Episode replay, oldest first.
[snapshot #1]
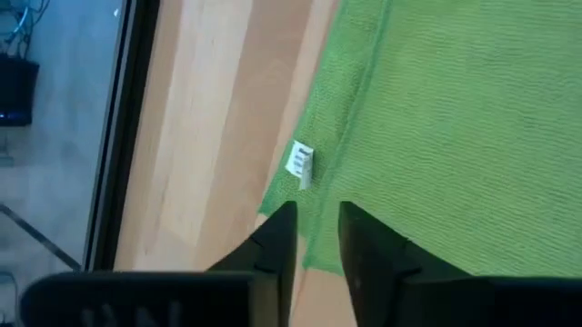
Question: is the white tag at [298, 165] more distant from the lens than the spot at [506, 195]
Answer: Yes.

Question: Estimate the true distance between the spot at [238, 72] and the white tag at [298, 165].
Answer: 84 mm.

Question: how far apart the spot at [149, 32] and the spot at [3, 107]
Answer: 2657 mm.

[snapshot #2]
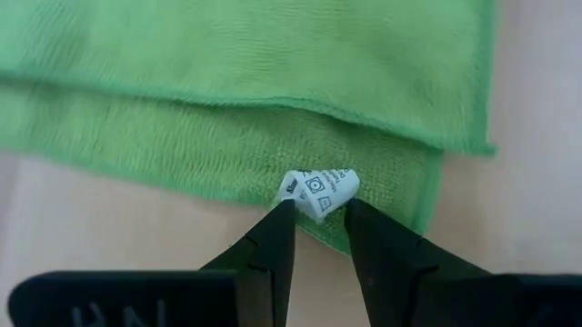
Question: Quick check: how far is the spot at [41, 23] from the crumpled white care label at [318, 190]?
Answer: 130 mm.

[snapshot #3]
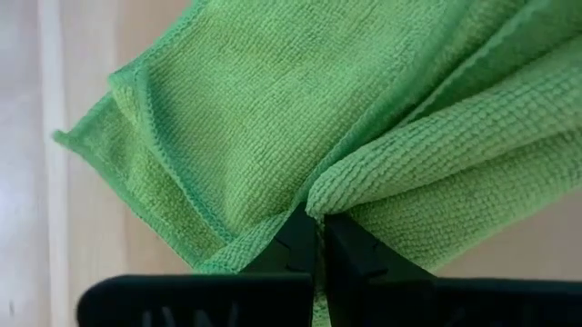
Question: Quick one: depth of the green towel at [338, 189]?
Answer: 94 mm.

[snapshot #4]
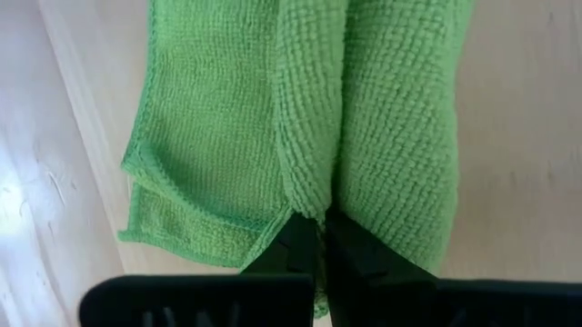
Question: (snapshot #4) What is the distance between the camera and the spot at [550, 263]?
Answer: 93 mm.

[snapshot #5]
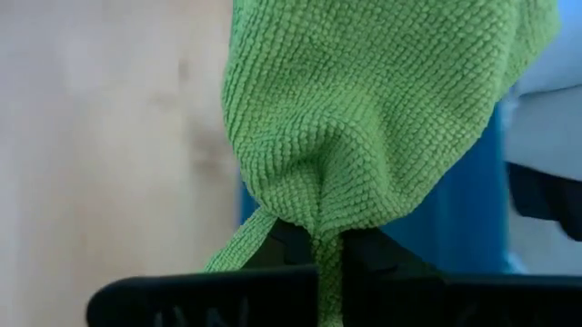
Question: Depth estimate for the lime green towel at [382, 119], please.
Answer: 89 mm.

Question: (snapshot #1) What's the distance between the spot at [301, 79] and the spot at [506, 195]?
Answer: 130 mm.

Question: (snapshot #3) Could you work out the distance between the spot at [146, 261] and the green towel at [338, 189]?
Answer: 99 mm.

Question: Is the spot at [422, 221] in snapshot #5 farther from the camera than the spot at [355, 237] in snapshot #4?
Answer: Yes.

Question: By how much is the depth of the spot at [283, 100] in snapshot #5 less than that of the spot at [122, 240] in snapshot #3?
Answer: 47 mm.

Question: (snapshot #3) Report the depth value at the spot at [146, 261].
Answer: 135 mm.

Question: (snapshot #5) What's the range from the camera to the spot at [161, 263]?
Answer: 244 mm.

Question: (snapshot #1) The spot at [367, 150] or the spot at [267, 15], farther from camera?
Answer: The spot at [267, 15].

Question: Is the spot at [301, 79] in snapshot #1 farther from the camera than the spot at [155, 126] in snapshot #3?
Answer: Yes.

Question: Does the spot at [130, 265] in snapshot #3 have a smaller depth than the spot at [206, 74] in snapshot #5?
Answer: Yes.

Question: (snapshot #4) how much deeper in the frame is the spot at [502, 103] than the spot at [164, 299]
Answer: 52 mm.

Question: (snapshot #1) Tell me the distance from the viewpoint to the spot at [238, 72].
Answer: 214 mm.

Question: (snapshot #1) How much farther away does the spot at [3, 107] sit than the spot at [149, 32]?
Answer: 1805 mm.

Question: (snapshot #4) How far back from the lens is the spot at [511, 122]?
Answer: 87 mm.

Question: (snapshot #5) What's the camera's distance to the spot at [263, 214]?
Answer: 94 mm.

